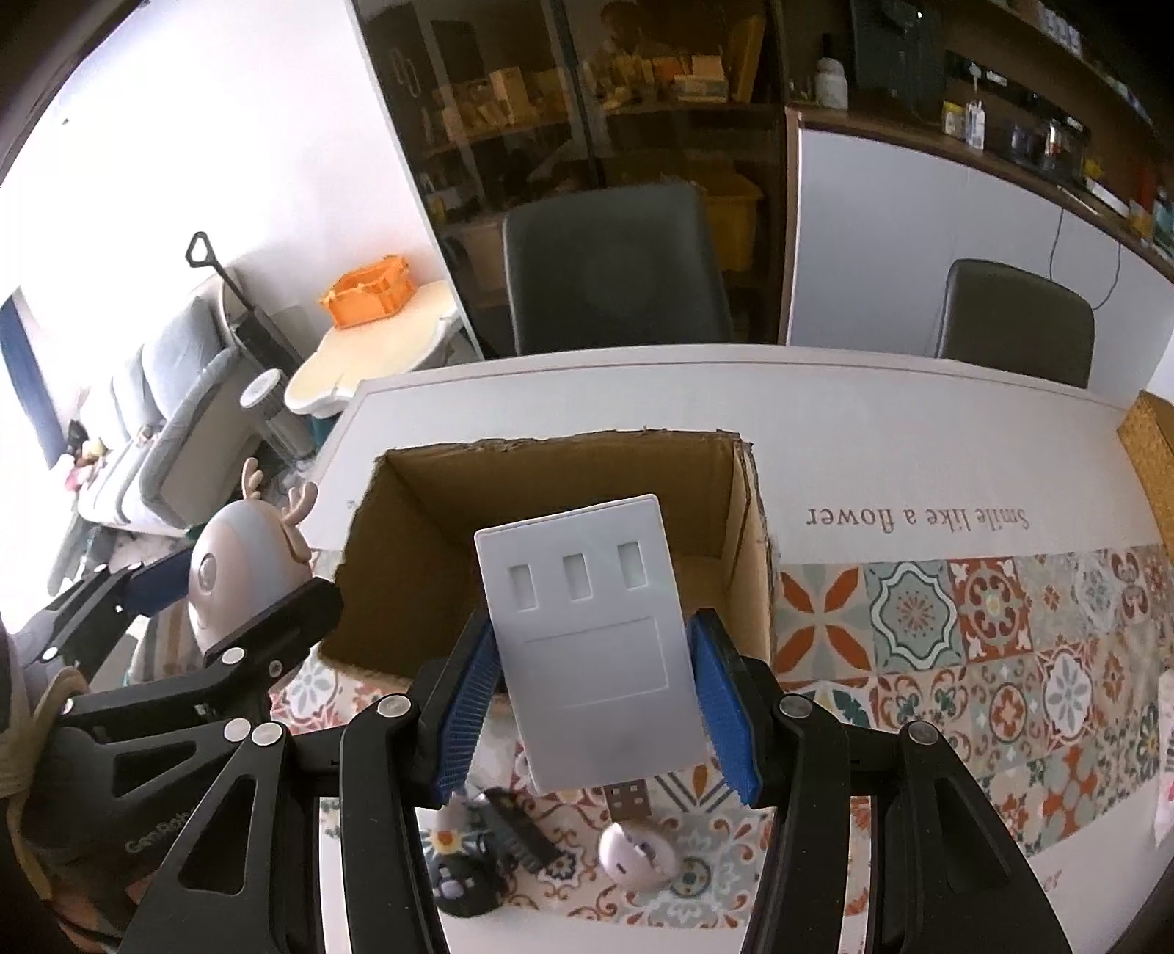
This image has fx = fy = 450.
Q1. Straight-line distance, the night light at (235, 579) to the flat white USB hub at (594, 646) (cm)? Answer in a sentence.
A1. The flat white USB hub lies at a distance from the night light of about 11.5 centimetres.

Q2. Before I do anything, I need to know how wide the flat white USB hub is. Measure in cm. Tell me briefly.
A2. The flat white USB hub is roughly 4.7 centimetres across.

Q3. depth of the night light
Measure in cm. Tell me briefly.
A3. The depth at the night light is 10.9 centimetres.

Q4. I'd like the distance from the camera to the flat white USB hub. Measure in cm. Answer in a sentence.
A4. The flat white USB hub has a depth from the camera of 10.9 centimetres.

